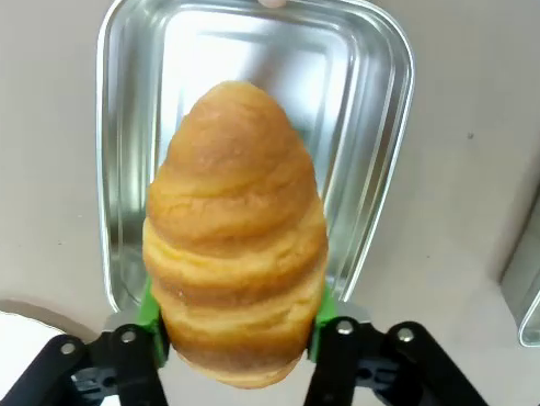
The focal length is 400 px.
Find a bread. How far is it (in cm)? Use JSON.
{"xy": [234, 243], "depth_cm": 9.5}
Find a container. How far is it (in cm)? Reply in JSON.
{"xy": [113, 123], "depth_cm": 17.1}
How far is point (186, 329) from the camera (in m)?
0.11
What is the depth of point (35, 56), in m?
0.21
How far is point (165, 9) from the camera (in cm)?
18.4
